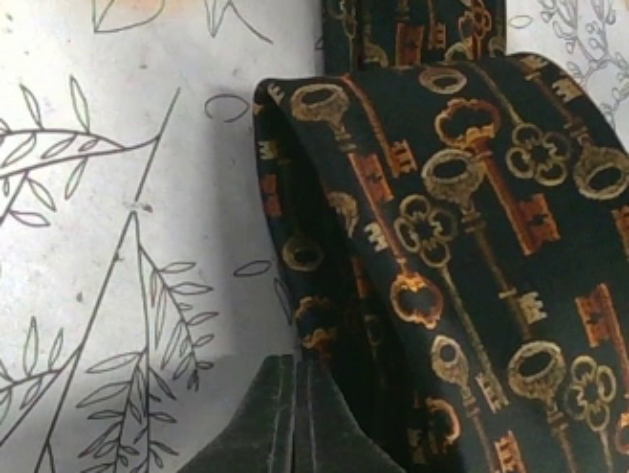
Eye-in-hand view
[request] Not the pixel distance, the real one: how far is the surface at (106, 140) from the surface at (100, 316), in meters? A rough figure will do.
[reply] ~0.03 meters
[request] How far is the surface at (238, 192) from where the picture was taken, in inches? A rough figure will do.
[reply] ~6 inches
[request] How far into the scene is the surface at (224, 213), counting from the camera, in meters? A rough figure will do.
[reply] ~0.15 meters
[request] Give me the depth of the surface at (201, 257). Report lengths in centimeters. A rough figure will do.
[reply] ~15 centimeters
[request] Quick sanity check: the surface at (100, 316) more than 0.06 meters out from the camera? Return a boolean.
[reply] true
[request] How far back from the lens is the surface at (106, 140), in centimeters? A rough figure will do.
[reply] ~14 centimeters
